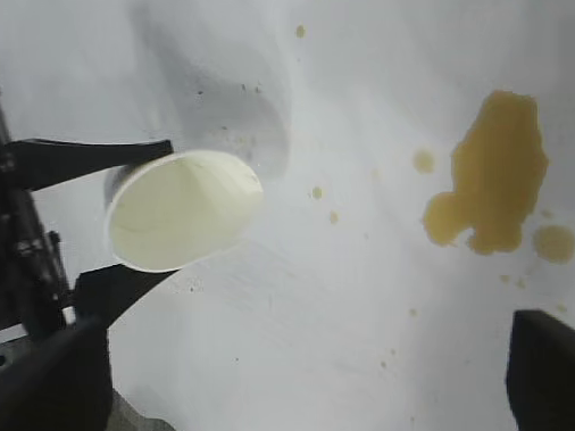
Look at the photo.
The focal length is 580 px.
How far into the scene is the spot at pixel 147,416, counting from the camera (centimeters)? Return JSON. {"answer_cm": 54.2}
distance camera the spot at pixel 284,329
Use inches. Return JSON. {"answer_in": 15.3}
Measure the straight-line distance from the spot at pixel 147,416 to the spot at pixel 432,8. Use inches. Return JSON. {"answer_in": 17.2}
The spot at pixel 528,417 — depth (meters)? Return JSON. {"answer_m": 0.112}
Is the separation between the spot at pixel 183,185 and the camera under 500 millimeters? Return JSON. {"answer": true}
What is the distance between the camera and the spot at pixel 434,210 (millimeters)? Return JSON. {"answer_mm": 290}
